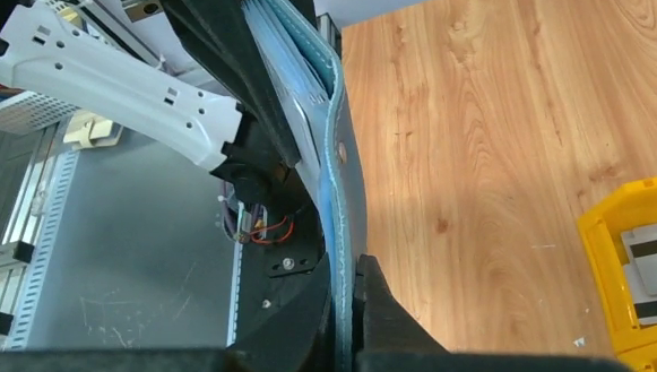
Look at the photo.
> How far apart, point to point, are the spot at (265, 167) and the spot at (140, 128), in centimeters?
11.8
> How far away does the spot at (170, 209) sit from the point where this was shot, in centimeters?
70.0
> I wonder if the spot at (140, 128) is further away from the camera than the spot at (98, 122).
Nope
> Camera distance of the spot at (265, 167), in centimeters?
49.4
